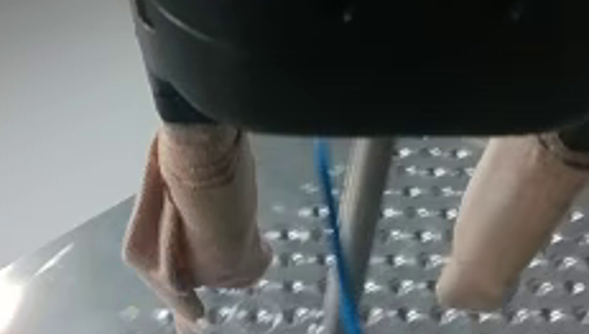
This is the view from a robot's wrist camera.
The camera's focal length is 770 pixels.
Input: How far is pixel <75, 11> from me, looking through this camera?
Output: about 45.5 cm
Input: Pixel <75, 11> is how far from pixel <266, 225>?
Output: about 21.0 cm
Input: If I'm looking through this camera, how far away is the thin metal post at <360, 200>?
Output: about 22.5 cm
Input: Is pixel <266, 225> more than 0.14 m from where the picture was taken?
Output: yes
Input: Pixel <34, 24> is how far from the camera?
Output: about 43.9 cm
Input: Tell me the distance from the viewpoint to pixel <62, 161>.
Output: about 34.7 cm
